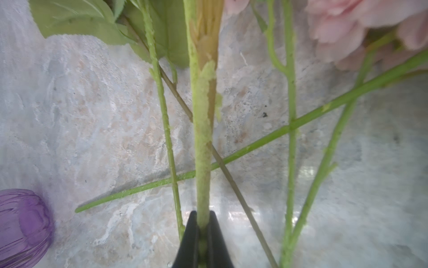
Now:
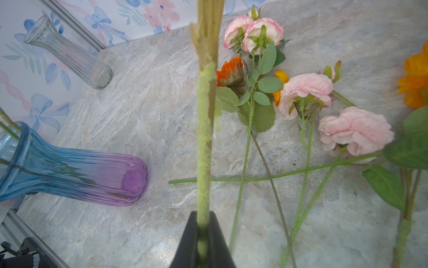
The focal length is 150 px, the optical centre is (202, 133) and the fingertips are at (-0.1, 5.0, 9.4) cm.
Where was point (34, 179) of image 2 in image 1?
out of view
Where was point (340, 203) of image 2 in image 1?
[364, 168]
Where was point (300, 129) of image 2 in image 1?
[265, 28]
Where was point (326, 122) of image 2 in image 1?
out of view
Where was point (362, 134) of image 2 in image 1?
out of view
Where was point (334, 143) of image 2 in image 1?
[361, 31]
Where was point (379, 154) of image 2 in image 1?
out of view
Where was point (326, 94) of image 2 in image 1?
out of view
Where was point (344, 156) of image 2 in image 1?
[374, 60]
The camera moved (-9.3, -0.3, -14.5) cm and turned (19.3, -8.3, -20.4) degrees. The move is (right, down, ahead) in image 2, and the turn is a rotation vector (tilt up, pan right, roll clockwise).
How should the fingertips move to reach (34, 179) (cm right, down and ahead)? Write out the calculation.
Same point in image 1: out of view, so can't triangulate
Estimated depth ≈ 19.6 cm
Right of the camera ≈ -22.0 cm
Down from the camera ≈ 5.6 cm
From the fingertips = (right, down, depth) - fingertips = (-22.0, 5.6, 19.6) - (-0.1, 5.0, 9.4) = (-21.9, 0.6, 10.2) cm
Between the fingers? no
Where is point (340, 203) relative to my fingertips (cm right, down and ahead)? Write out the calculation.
Same point in image 1: (364, 168)
Lens distortion: small
With the camera's turn undone = (364, 168) rotated by (-19.3, 8.3, 20.4) degrees = (431, 339)
Shift in y = 339 - 203 = 136 px
Pixels from centre = 339 - 133 = 206 px
Depth = (focal length * move down - pixels from centre * move ahead) / shift = (150 * (-0.3) - 206 * (-14.5)) / 136 = (-45 - (-2987)) / 136 = 2942 / 136 = 21.6 cm
Right of the camera ≈ 19.9 cm
Down from the camera ≈ 9.4 cm
From the fingertips = (right, down, depth) - fingertips = (19.9, 9.4, 21.6) - (-0.1, 5.0, 9.4) = (20.0, 4.4, 12.2) cm
Between the fingers? no
